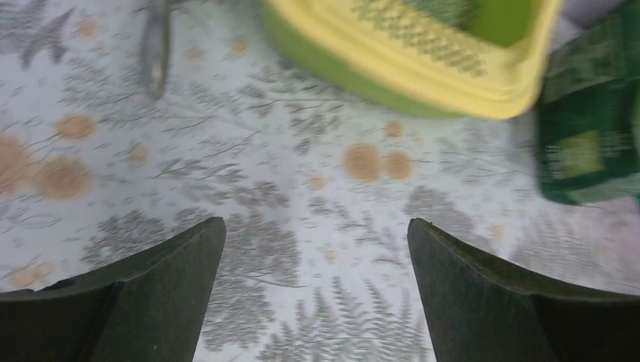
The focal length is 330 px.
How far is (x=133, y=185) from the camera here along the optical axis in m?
0.24

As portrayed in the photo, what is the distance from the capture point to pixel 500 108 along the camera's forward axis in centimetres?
27.8

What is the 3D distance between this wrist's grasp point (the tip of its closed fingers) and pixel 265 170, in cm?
14.0

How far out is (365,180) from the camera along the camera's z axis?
0.31 metres

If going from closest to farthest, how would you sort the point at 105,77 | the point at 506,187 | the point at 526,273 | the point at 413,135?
the point at 526,273 → the point at 105,77 → the point at 413,135 → the point at 506,187

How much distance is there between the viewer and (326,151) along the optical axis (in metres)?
0.30

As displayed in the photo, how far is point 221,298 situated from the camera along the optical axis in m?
0.24

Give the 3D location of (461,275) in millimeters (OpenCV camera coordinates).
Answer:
(42, 27, 96)

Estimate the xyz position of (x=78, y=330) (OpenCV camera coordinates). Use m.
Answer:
(-0.046, 0.028, 0.060)

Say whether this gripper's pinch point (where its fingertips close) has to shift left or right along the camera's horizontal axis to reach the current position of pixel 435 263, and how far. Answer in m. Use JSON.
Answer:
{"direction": "right", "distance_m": 0.043}

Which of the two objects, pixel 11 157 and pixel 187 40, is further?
pixel 187 40

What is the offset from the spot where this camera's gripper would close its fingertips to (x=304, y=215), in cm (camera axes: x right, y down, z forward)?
(-1.3, 0.8, 13.3)

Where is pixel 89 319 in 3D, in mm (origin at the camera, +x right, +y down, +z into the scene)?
(-46, 27, 63)

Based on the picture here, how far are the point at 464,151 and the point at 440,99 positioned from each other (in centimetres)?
13.4

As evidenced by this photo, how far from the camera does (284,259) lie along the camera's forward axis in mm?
268

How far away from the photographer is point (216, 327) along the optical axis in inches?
9.41

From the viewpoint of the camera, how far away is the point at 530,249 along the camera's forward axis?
1.221ft

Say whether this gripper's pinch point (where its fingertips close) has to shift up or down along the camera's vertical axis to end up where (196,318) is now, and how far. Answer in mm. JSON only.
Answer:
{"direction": "down", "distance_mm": 31}

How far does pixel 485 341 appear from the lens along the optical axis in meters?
0.08

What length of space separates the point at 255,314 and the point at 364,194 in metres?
0.14

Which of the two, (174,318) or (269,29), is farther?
(269,29)

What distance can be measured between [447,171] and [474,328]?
28.4 cm

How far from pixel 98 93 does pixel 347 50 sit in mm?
190

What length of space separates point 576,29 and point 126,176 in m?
0.66

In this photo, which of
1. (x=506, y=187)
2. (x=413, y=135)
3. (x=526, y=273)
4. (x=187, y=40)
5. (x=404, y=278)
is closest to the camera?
(x=526, y=273)

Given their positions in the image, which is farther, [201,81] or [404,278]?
[404,278]

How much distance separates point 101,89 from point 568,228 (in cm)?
52.0
